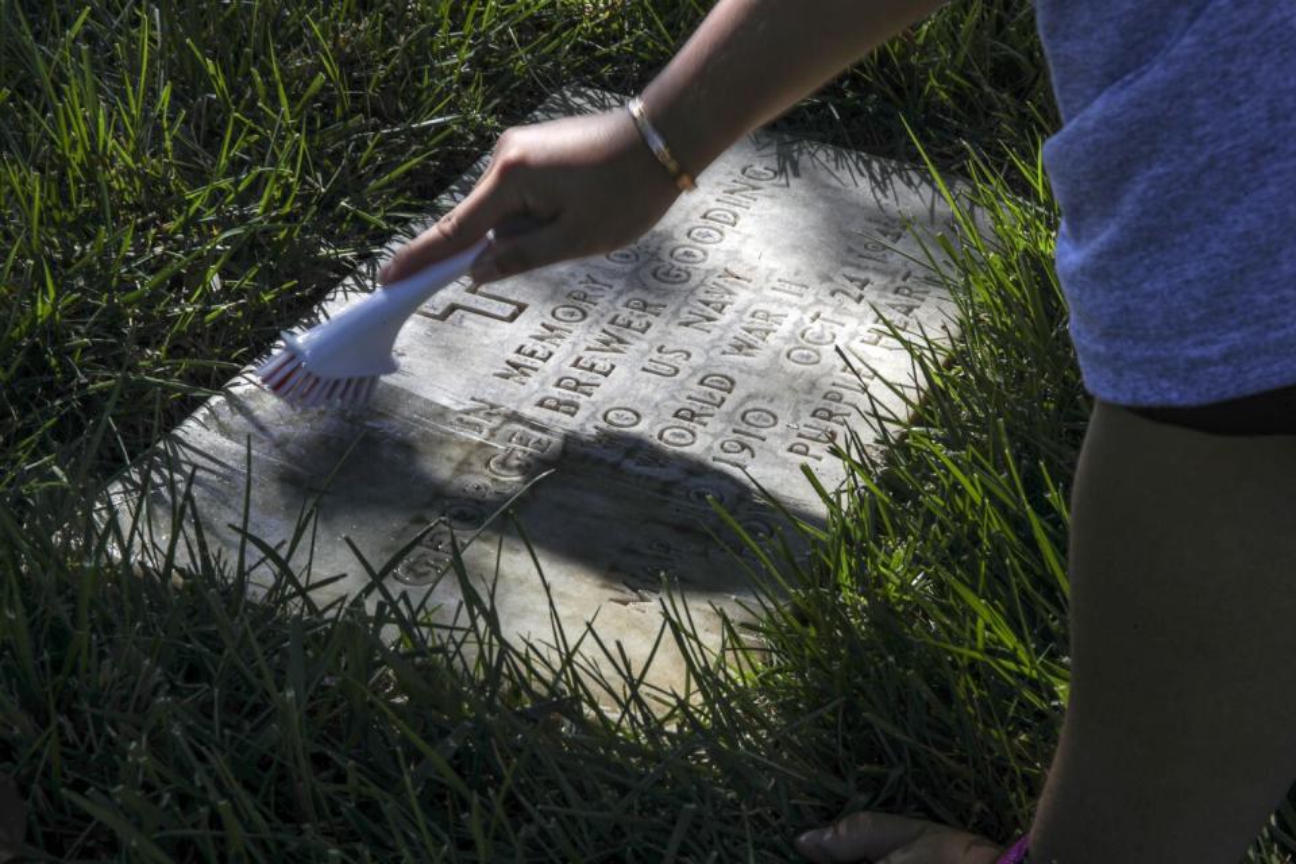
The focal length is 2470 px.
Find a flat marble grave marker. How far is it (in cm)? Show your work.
Pixel: (597, 401)
Edge pixels: (145, 556), (948, 232)
Apparent span = √((948 - 145)² + (556 - 232)²) = 866 px
Actual span ≈ 51.5 cm
Depth = focal length × actual span / apparent span = 2470 × 51.5 / 866 = 146.9 cm
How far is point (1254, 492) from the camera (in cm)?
95.6
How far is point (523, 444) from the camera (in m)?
1.442
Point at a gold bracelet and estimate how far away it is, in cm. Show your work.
Pixel: (659, 146)
Edge pixels: (629, 101), (690, 191)
Apparent span = √((690 - 629)² + (191 - 101)²) = 109 px
Actual span ≈ 5.7 cm
Depth = focal length × actual span / apparent span = 2470 × 5.7 / 109 = 129.2 cm
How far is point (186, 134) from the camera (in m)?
1.650
